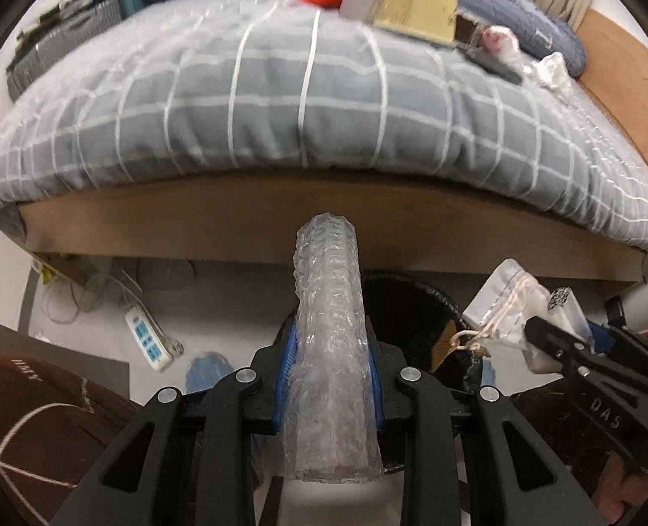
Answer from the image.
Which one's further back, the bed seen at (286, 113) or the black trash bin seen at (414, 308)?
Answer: black trash bin
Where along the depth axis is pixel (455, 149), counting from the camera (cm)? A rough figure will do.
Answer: 15
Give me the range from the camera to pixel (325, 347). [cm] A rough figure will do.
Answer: 9
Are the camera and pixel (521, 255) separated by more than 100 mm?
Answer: yes
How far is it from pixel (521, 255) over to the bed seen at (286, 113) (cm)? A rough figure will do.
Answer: 37
